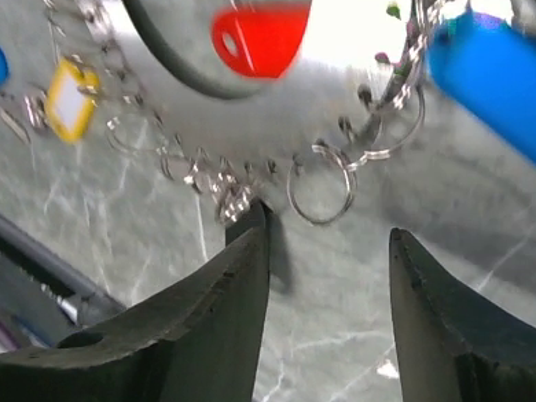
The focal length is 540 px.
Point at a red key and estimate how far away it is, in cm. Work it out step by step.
Pixel: (257, 36)
Endpoints: (261, 3), (261, 78)
Size in pixels = 78 - 3 = 75 px
Real size ≈ 2.1 cm
Depth = focal length * real size / size in pixels = 540 * 2.1 / 75 = 15.1 cm
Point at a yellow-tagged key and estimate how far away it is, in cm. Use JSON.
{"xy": [70, 107], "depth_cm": 22.9}
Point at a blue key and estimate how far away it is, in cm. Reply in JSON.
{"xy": [487, 66], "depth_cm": 12.2}
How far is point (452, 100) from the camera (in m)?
0.134
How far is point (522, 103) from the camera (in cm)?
12.1
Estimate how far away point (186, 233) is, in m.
0.227
